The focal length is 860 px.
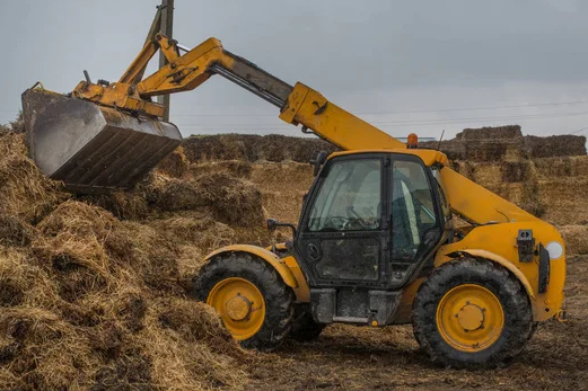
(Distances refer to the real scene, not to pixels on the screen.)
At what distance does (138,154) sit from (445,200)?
3971 millimetres

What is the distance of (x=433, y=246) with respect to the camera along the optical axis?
768 cm

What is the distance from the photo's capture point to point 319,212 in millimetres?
8064

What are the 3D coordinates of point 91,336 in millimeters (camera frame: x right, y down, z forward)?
(-1467, 1025, 6269)

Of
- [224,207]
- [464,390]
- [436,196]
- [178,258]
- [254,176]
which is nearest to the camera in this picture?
[464,390]

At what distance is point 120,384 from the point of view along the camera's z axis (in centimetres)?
594

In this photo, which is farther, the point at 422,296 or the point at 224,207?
the point at 224,207

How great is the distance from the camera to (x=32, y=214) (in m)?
8.78

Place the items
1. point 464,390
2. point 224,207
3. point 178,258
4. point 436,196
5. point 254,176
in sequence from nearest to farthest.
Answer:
point 464,390
point 436,196
point 178,258
point 224,207
point 254,176

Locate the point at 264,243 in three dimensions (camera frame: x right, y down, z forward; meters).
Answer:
(-0.40, 0.65, 11.62)

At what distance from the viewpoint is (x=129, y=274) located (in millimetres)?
7708

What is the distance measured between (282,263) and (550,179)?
14.7 meters

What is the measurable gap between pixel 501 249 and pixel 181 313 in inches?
115

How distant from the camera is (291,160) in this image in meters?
21.5

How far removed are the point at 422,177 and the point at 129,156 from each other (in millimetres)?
3880

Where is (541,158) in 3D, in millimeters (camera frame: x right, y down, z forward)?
(6347, -956, 22080)

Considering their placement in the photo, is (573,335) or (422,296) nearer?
(422,296)

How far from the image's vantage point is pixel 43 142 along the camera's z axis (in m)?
9.39

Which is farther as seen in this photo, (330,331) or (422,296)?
(330,331)

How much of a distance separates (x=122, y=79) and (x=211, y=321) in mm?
3931

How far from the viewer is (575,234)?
737 inches

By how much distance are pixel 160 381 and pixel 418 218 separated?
9.26ft

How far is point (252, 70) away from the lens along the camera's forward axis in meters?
9.40
